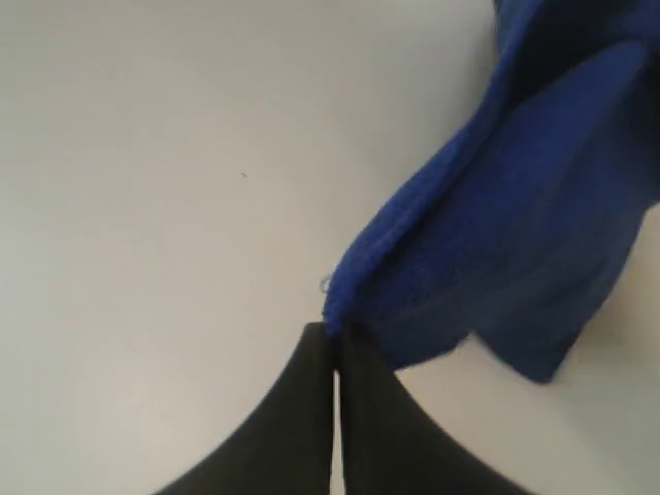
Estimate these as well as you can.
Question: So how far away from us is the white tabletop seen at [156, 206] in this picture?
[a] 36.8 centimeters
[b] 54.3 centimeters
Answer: a

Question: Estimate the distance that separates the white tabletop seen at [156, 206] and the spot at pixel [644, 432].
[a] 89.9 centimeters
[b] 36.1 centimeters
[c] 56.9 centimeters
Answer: b

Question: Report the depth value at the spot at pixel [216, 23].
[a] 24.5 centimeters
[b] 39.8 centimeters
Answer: b

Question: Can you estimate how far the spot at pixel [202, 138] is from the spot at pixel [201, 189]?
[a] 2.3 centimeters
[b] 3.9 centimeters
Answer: b

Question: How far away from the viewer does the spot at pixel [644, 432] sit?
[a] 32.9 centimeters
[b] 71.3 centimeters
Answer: a

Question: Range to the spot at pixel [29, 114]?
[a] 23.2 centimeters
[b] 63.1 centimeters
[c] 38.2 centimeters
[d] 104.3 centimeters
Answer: c

